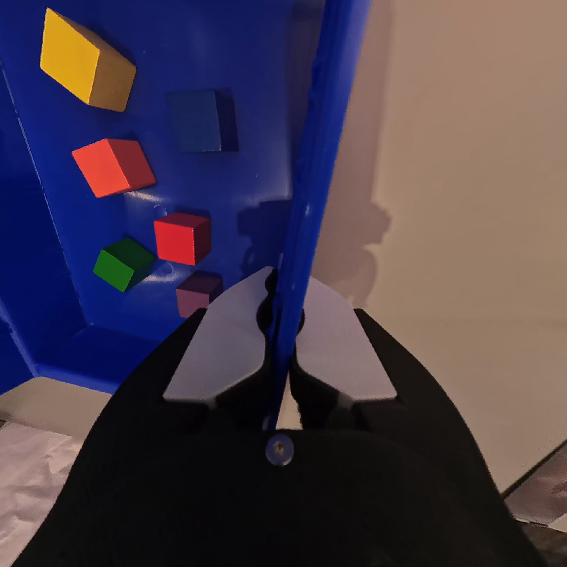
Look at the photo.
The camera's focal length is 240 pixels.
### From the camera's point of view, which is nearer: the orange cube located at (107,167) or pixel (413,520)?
Pixel (413,520).

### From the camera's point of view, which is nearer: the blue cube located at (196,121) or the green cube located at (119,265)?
The blue cube.

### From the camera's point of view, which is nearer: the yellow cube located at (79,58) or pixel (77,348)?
The yellow cube located at (79,58).

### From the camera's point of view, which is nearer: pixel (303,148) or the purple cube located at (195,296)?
Pixel (303,148).

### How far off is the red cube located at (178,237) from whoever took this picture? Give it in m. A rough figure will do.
0.15 meters.

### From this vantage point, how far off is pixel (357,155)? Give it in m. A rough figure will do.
0.13 meters.

